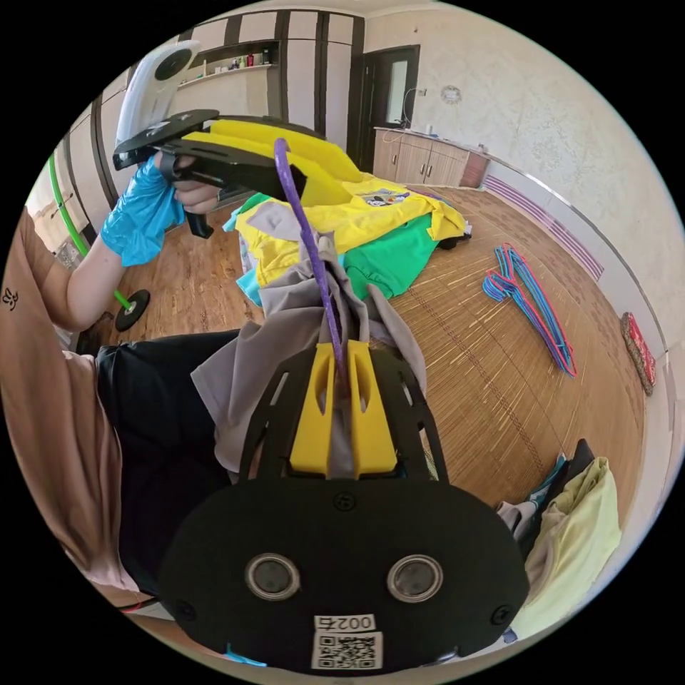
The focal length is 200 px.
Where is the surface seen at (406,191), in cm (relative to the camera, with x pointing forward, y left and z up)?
(62.4, -24.1, 60.0)

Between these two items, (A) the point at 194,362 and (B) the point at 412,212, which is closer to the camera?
(A) the point at 194,362

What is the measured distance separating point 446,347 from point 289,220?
20.01 inches

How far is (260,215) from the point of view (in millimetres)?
541

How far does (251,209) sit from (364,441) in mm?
845

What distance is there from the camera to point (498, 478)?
9.12 inches

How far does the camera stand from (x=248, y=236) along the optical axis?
1.846ft

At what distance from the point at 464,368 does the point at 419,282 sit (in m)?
0.23

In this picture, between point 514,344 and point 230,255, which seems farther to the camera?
point 230,255

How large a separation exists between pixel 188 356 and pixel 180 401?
71mm

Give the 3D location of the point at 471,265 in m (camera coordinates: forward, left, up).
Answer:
(0.519, -0.393, 0.250)

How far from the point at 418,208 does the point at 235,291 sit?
122.2 cm

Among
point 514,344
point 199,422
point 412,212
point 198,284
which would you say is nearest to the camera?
point 199,422

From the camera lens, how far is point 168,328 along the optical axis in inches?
41.48

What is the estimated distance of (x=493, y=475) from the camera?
235 mm

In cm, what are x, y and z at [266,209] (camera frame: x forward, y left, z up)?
(54.4, 25.9, 45.0)

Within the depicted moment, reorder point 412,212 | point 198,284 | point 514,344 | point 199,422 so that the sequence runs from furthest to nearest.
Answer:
point 198,284, point 412,212, point 514,344, point 199,422

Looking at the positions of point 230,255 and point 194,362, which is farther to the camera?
point 230,255

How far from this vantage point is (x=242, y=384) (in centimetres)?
25.1

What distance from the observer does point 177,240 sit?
1716mm

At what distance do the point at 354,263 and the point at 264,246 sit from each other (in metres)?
0.23

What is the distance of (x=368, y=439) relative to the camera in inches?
2.64

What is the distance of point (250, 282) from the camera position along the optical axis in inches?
15.74
